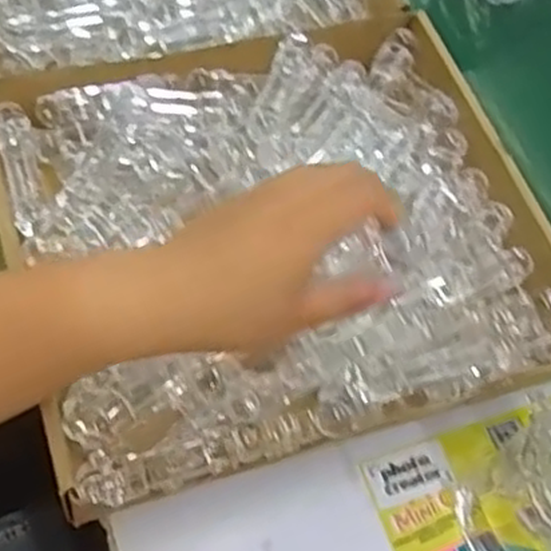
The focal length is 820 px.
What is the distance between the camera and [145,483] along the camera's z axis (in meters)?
0.427

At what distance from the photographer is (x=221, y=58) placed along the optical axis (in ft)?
1.834

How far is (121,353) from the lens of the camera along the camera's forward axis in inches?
14.57

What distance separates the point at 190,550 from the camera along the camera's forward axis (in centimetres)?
43.8

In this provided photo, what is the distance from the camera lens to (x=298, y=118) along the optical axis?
547 millimetres

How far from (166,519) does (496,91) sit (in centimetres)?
68.6

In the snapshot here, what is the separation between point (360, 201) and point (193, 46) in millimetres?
226

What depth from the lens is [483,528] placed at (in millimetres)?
462

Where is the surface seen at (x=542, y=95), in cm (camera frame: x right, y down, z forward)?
(30.1, -20.3, 94.1)

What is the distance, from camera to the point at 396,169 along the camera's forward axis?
52.0 cm

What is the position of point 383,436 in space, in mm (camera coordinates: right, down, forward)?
(63, 95, 485)

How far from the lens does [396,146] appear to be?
0.522 metres

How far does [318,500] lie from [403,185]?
0.658 ft

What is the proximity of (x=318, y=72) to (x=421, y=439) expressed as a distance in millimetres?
254

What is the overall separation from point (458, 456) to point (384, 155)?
0.189 metres

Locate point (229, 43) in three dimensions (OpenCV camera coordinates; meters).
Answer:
(-0.031, -0.157, 0.556)

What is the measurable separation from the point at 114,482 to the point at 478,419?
8.75 inches

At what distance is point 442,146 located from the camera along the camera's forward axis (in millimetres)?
537
